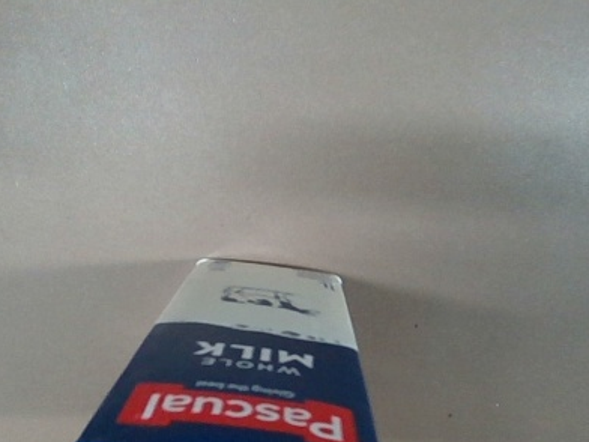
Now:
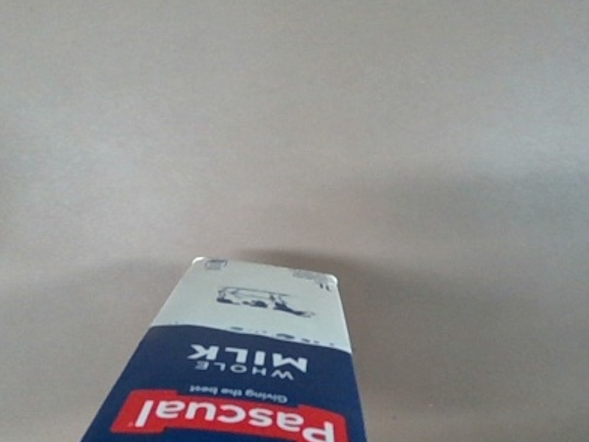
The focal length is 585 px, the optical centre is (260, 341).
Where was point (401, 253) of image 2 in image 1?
[490, 209]
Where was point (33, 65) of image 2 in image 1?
out of view
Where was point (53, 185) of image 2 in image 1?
[48, 60]
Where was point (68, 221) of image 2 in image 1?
[64, 113]
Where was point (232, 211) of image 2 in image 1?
[281, 126]
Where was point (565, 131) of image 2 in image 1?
out of view
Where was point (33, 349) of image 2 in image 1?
[7, 275]
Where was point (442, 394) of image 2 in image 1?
[505, 390]
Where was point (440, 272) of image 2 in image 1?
[534, 240]
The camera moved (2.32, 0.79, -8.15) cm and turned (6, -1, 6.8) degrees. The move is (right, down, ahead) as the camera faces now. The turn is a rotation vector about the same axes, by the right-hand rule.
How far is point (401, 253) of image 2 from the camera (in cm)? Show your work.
In image 1: (490, 209)
Lens distortion: small
Without the rotation = (490, 209) rotated by (-6, 1, -6.8) degrees = (484, 245)
Disparity in x = 484 - 401 = 83 px
Pixels from centre = 484 - 260 = 224 px
Depth = (focal length * move right - pixels from centre * move ahead) / disparity = (585 * 2.32 - 224 * (-8.15)) / 83 = (1357.2 - (-1825.6)) / 83 = 3182.8 / 83 = 38.3 cm
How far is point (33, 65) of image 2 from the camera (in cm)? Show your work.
In image 1: out of view, so can't triangulate
Depth by eye: about 35.3 cm
